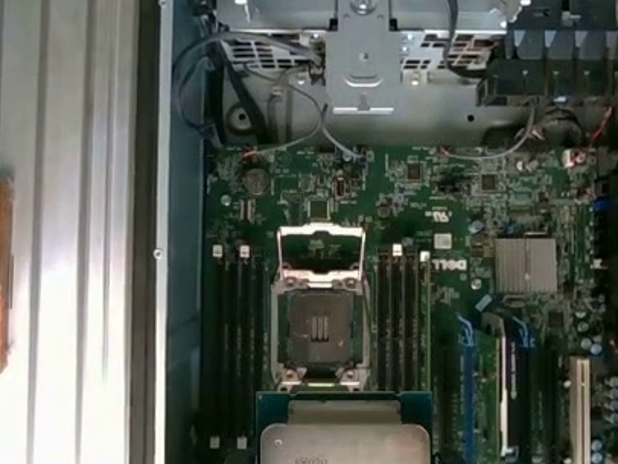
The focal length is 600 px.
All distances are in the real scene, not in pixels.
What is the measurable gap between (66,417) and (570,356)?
0.403 metres

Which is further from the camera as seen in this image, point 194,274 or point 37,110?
point 37,110

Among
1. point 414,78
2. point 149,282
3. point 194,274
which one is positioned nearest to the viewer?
point 149,282

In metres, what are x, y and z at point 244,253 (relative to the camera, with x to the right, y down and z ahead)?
(-0.049, 0.016, 0.455)

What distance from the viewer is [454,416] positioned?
1.509ft

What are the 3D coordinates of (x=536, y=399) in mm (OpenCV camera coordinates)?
(174, 128, 460)

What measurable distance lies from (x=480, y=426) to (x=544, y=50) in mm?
276

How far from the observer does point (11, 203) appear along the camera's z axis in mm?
491

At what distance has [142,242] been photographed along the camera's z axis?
0.322 m

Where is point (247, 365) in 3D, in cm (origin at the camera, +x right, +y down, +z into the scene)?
(-4.7, 10.3, 46.6)

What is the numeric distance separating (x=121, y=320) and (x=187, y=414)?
10.1 cm

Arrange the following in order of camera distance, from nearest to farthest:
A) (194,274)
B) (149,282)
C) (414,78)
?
(149,282) < (194,274) < (414,78)

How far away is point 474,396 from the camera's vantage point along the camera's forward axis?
45.8 cm

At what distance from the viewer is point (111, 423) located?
490 mm

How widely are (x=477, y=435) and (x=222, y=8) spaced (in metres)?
0.358

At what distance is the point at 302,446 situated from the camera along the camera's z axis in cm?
14.8

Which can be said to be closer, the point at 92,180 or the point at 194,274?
the point at 194,274

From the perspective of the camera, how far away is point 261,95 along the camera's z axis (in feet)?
1.614

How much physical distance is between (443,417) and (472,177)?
0.187 metres

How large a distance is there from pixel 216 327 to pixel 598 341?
11.55 inches

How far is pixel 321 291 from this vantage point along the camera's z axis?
46.4cm

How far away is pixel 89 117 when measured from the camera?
496 millimetres

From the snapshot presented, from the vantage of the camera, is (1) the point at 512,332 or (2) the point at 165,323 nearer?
(2) the point at 165,323
